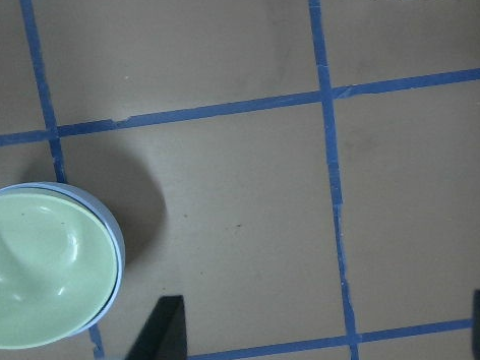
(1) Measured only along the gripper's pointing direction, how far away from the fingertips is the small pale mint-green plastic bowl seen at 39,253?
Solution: Estimated 25.4cm.
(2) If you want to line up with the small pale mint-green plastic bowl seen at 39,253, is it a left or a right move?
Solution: That's left.
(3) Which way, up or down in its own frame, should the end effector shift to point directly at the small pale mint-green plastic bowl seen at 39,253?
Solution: Move down.
